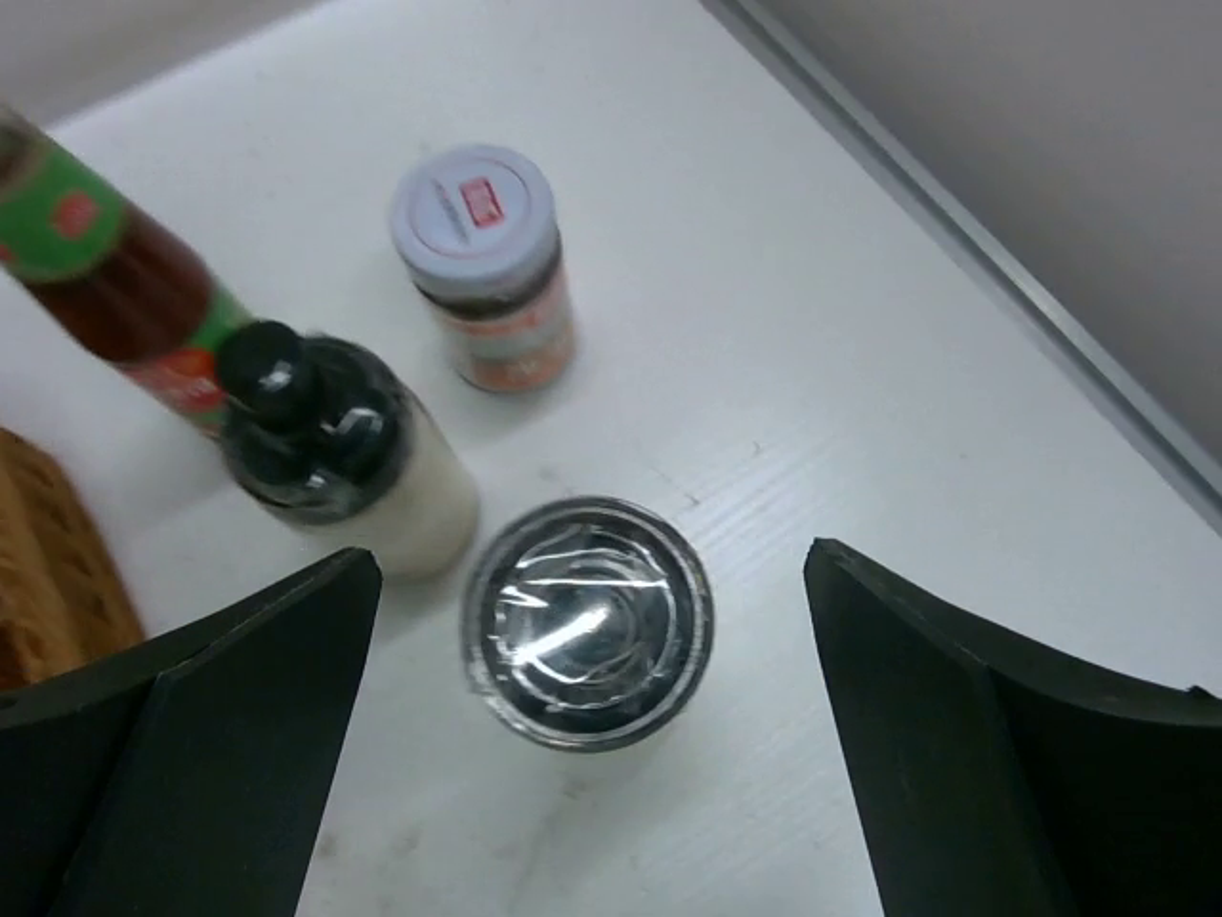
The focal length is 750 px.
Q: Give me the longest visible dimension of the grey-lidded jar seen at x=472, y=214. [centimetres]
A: 10.2 centimetres
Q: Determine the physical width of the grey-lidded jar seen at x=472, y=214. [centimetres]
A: 5.6 centimetres
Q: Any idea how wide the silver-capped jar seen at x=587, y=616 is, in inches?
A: 2.4 inches
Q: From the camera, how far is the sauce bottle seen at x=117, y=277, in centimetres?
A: 24.2 centimetres
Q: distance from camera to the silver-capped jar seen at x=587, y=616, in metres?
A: 0.188 metres
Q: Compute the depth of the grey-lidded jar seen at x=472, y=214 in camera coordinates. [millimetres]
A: 272 millimetres
